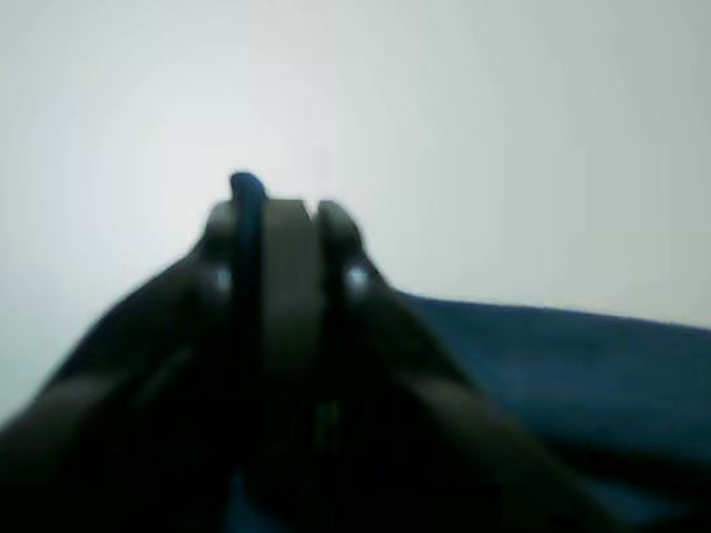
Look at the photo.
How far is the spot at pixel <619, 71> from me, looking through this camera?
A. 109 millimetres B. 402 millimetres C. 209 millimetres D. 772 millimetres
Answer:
C
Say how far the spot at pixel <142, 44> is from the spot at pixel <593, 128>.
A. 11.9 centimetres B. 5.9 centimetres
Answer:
A
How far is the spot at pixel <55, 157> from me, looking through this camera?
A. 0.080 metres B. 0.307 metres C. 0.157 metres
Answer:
C
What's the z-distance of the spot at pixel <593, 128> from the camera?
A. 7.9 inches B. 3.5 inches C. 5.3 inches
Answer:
A
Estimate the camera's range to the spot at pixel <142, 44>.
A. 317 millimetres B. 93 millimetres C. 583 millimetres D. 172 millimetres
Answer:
D
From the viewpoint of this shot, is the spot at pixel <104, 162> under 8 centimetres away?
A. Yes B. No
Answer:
B
